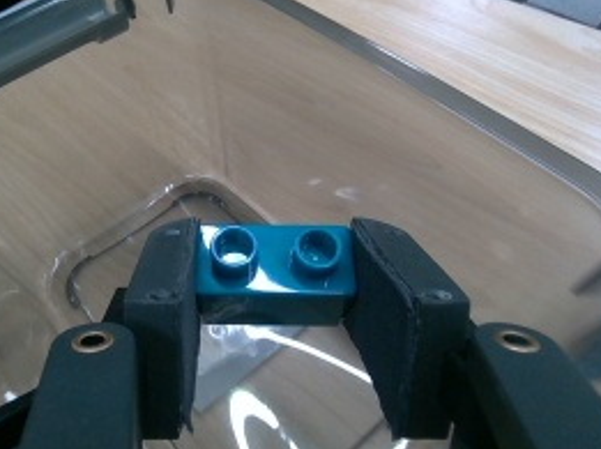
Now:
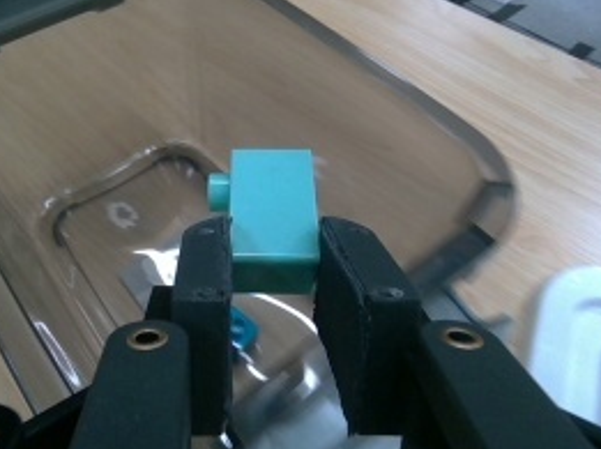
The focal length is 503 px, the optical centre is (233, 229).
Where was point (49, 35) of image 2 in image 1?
[46, 74]
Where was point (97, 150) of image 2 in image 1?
[110, 193]
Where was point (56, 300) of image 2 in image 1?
hidden
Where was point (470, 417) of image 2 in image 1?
on the gripper
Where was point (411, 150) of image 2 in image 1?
[496, 191]
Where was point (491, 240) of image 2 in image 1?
out of view
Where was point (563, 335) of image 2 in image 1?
out of view
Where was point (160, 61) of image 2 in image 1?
[173, 89]
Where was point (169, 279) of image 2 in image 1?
hidden
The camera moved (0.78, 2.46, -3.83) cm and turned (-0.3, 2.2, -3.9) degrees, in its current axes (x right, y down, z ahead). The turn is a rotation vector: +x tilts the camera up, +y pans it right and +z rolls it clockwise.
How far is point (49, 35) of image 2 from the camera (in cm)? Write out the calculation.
Match in image 1: (46, 74)
Lens distortion: small
Without the rotation = (46, 74) rotated by (0.3, -2.2, 3.9) degrees = (35, 56)
Shift in y = 56 - 35 = 21 px
Pixels from centre = 56 - 229 = -173 px
Depth = (focal length * move down - pixels from centre * move ahead) / shift = (503 * 2.46 - (-173) * (-3.83)) / 21 = (1237.38 - 662.59) / 21 = 574.79 / 21 = 27.4 cm
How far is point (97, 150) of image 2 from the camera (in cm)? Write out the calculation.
Match in image 1: (110, 193)
Lens distortion: small
Without the rotation = (110, 193) rotated by (0.3, -2.2, 3.9) degrees = (92, 181)
Shift in y = 181 - 150 = 31 px
Pixels from centre = 181 - 229 = -48 px
Depth = (focal length * move down - pixels from centre * move ahead) / shift = (503 * 2.46 - (-48) * (-3.83)) / 31 = (1237.38 - 183.84) / 31 = 1053.54 / 31 = 34.0 cm
